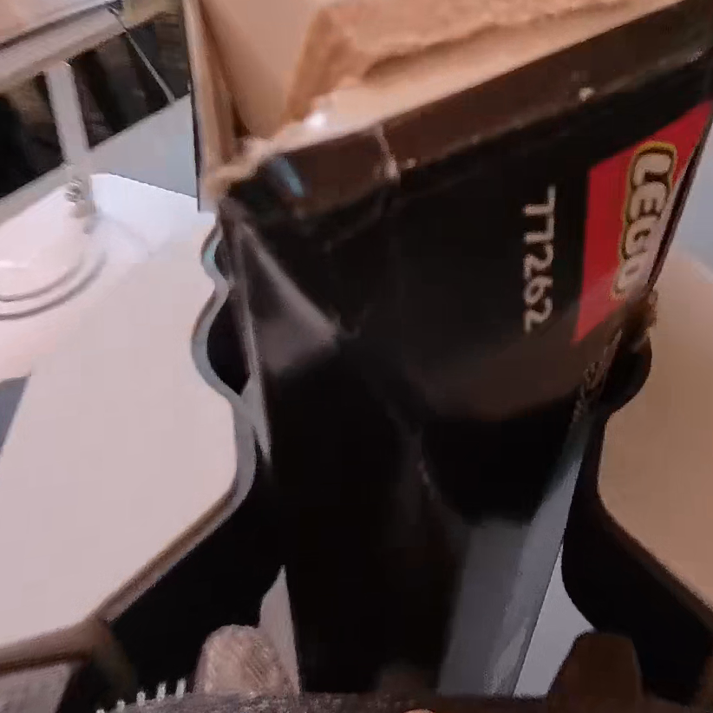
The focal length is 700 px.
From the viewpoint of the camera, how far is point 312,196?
0.044m

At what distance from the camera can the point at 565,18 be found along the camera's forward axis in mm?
48

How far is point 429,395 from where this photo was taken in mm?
60

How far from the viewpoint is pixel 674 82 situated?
5.1 centimetres

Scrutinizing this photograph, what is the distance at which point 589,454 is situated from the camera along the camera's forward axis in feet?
0.250

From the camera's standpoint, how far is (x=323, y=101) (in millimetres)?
50
